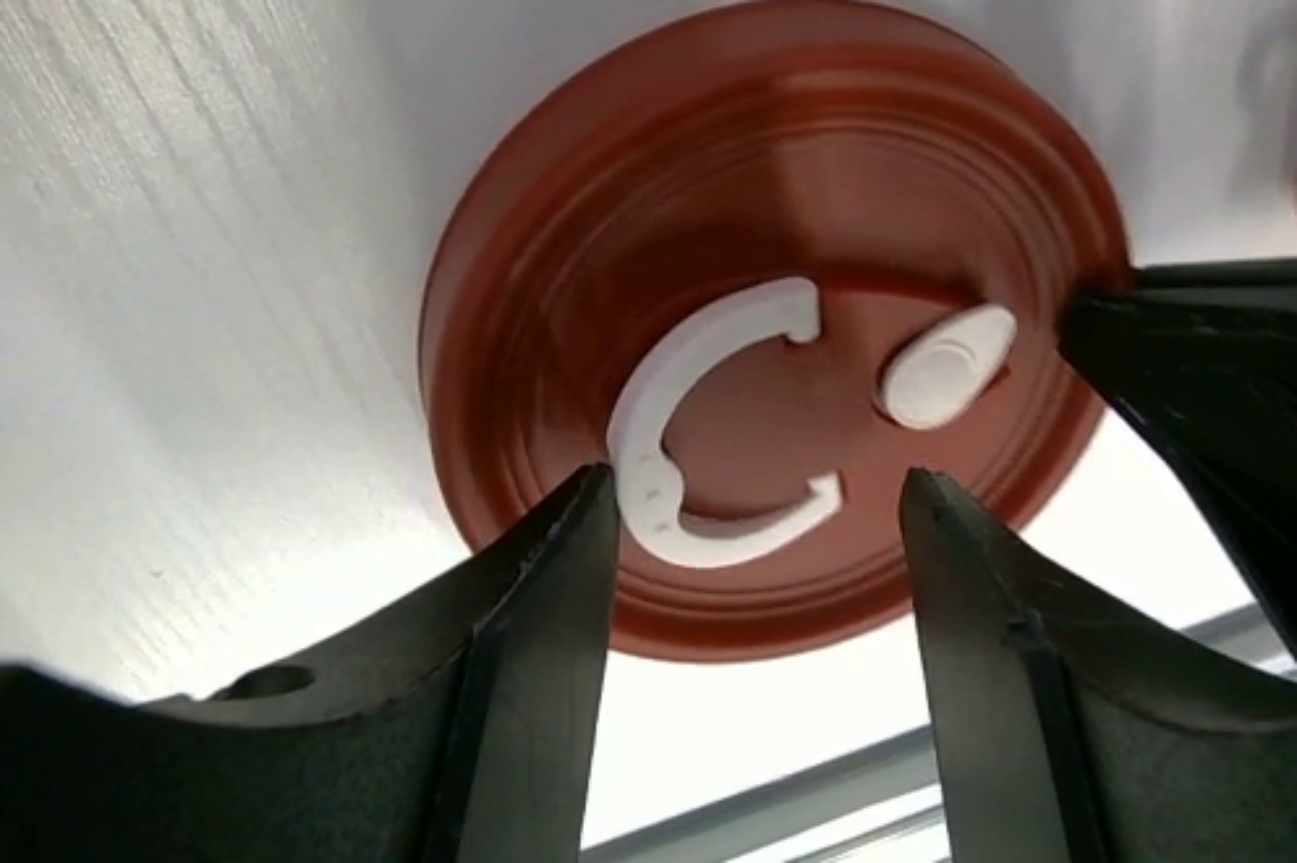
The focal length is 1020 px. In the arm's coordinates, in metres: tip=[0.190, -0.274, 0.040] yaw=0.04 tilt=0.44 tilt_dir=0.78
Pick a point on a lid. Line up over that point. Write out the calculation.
Lid: pixel (723, 236)
Spot straight below the gripper: (745, 449)
Error right in the picture ~ -0.003 m
Error up in the picture ~ 0.036 m
Picture right, in the arm's axes = (cos(yaw), sin(yaw)) = (cos(0.04), sin(0.04)) = (0.999, 0.040)
Picture up, in the arm's axes = (-sin(yaw), cos(yaw)) = (-0.040, 0.999)
Move = error right * picture right + error up * picture up = -0.003 * (0.999, 0.040) + 0.036 * (-0.040, 0.999) = (-0.004, 0.036) m
Target = tip + move = (0.190, -0.274) + (-0.004, 0.036) = (0.186, -0.238) m
Distance to move = sqrt((-0.004)**2 + 0.036**2) = 0.036 m
Lined up already (within 0.02 m)? 0.036 >= 0.02, so no
